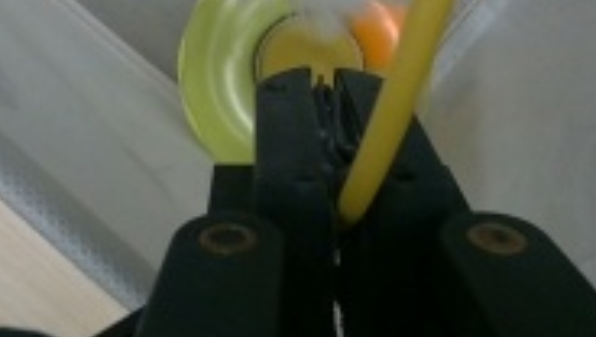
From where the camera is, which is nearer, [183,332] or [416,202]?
[183,332]

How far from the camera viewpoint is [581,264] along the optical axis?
142 mm

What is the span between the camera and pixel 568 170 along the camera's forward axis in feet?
0.548

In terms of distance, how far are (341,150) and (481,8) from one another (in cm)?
20.9

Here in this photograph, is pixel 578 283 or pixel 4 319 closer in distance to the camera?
pixel 578 283

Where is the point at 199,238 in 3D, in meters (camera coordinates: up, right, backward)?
(-0.007, -0.011, -0.076)

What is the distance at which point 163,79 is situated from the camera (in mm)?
285

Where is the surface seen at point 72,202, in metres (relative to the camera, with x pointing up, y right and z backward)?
(-0.005, -0.034, -0.105)

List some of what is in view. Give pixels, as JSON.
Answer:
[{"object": "yellow-green disc", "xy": [221, 63]}, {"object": "orange ball", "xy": [377, 34]}]

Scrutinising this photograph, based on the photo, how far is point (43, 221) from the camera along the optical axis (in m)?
0.098

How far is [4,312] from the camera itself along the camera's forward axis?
1.013 feet

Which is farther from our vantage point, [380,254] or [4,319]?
[4,319]

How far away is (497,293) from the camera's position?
6.7 centimetres

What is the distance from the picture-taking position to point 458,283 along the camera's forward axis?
0.070 m

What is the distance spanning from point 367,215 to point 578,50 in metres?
0.145

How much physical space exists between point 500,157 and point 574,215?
0.165 ft

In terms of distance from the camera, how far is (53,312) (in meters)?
0.310
